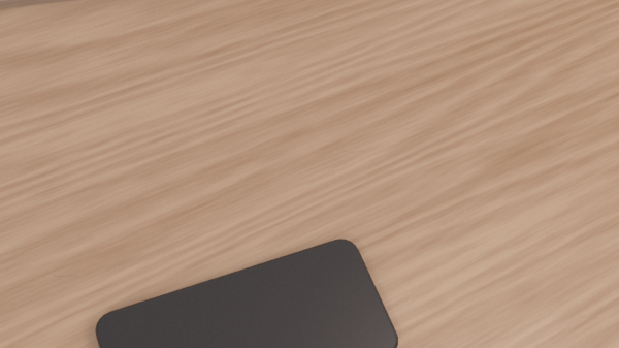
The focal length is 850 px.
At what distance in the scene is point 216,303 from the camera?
0.443m

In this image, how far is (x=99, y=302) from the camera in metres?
0.442

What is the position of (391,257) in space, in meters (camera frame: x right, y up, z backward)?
(0.047, -0.048, -0.480)

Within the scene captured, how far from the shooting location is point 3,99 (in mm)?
491

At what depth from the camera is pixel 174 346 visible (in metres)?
0.428

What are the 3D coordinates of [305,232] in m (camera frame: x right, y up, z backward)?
(-0.002, -0.033, -0.480)

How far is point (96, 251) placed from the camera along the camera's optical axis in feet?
1.493

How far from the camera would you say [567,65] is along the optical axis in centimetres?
57.1

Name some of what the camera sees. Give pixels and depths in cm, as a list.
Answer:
- phone [242,341]: 43.5 cm

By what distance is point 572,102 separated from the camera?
0.556 m

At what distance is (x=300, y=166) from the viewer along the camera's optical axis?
500 mm

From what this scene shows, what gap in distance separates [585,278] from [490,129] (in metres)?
0.109
